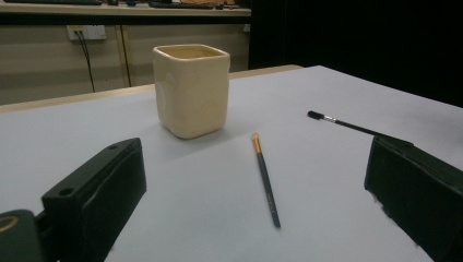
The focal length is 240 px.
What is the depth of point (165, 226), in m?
0.205
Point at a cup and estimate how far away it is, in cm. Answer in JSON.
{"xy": [190, 66], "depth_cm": 27.0}
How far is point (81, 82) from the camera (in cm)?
131.6
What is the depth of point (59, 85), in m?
1.258
